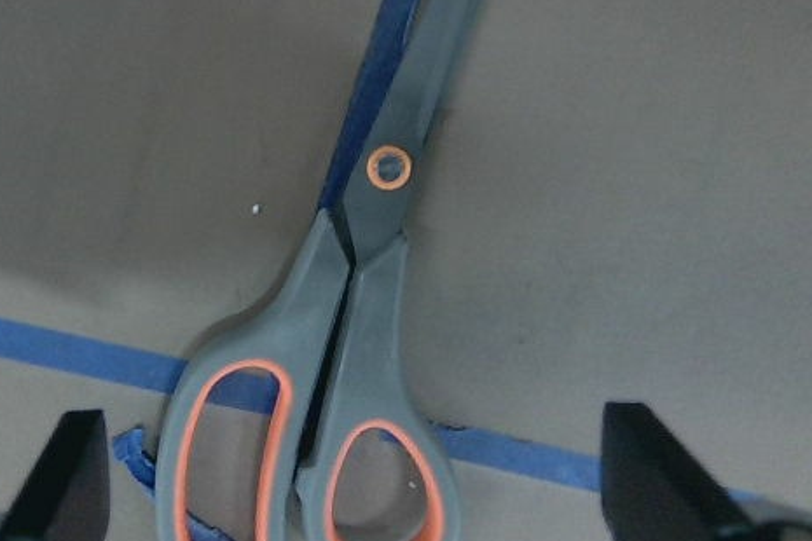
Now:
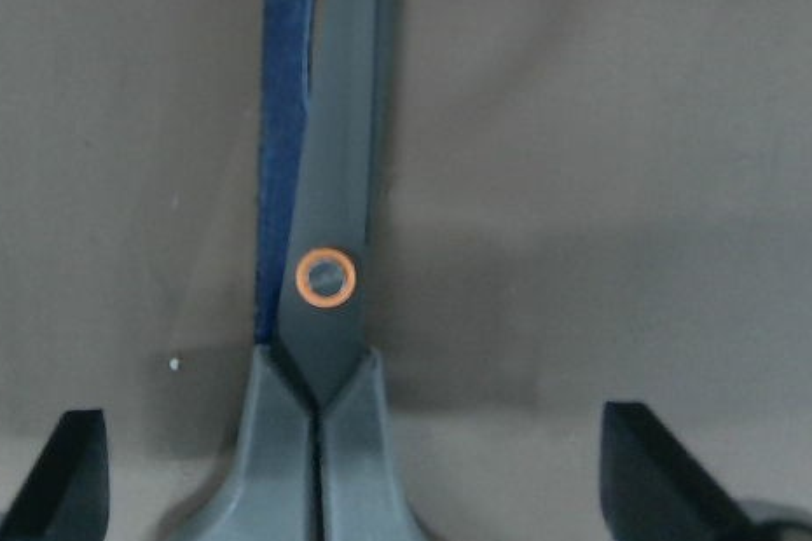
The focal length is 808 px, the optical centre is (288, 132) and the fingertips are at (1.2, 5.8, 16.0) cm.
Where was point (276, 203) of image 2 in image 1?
[363, 108]
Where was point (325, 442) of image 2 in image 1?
[354, 290]
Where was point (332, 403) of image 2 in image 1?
[367, 261]
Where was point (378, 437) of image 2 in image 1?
[392, 297]
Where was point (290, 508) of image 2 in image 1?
[316, 331]
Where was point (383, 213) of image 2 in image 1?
[439, 133]
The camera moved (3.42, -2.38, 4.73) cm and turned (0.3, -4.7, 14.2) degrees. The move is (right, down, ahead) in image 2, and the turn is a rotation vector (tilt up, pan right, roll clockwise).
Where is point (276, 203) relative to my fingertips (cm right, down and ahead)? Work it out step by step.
In image 1: (363, 108)
Lens distortion: small
Corrected for the turn = (363, 108) rotated by (-0.3, 4.7, -14.2) degrees = (422, 86)
Shift in x = 422 - 276 = 146 px
Pixels from centre = 422 - 288 = 134 px
Depth = (focal length * move right - pixels from centre * move ahead) / shift = (808 * 3.42 - 134 * 4.73) / 146 = (2763.36 - 633.82) / 146 = 2129.54 / 146 = 14.6 cm
Right of the camera = (x - centre x) * depth / focal length = (276 - 288) * 14.6 / 808 = -0.2 cm
Down from the camera = (y - centre y) * depth / focal length = (203 - 132) * 14.6 / 808 = 1.3 cm
Offset = (right, down, depth) - fingertips = (-0.2, 1.3, 14.6) - (1.2, 5.8, 16.0) = (-1.4, -4.5, -1.4) cm
Between the fingers? no
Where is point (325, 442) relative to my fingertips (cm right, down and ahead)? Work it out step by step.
In image 1: (354, 290)
Lens distortion: small
Corrected for the turn = (354, 290) rotated by (-0.3, 4.7, -14.2) degrees = (459, 267)
Shift in y = 267 - 442 = -175 px
Pixels from centre = 267 - 132 = 135 px
Depth = (focal length * move down - pixels from centre * move ahead) / shift = (808 * (-2.38) - 135 * 4.73) / (-175) = (-1923.04 - 638.55) / (-175) = -2561.59 / (-175) = 14.6 cm
Right of the camera = (x - centre x) * depth / focal length = (325 - 288) * 14.6 / 808 = 0.7 cm
Down from the camera = (y - centre y) * depth / focal length = (442 - 132) * 14.6 / 808 = 5.6 cm
Offset = (right, down, depth) - fingertips = (0.7, 5.6, 14.6) - (1.2, 5.8, 16.0) = (-0.5, -0.2, -1.4) cm
Between the fingers? yes
